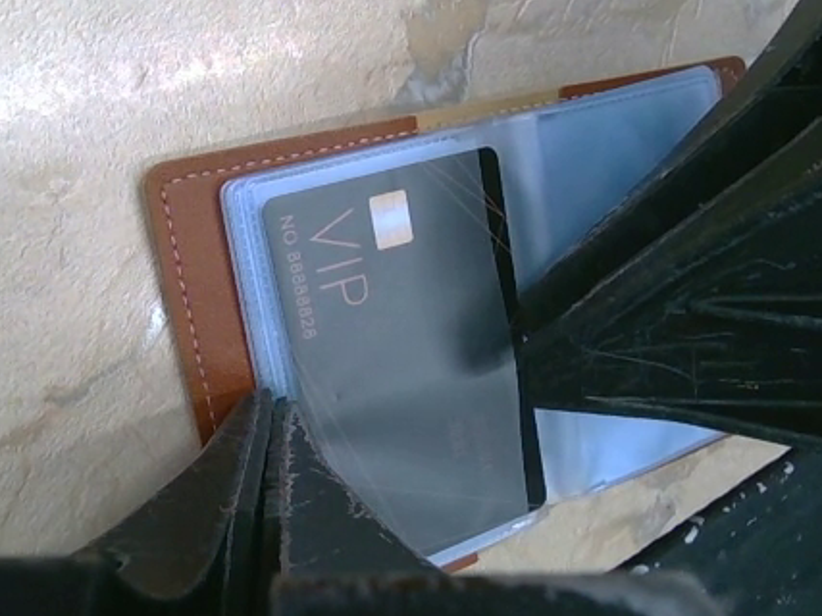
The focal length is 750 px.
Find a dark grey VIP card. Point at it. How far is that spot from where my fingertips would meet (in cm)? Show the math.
Where the fingertips would meet: pixel (271, 415), depth ≈ 14.8 cm
Dark grey VIP card: pixel (391, 260), depth ≈ 15.5 cm
Forward = object depth - fingertip depth = 15.5 - 14.8 = 0.7 cm
Right of the fingertips ≈ 2.4 cm
Down from the fingertips ≈ -3.1 cm
Total distance = √(forward² + right² + down²) = √(0.7² + 2.4² + (-3.1)²) = 4.0 cm
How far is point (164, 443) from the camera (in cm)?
14.6
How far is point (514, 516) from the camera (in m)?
0.17
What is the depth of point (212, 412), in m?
0.15
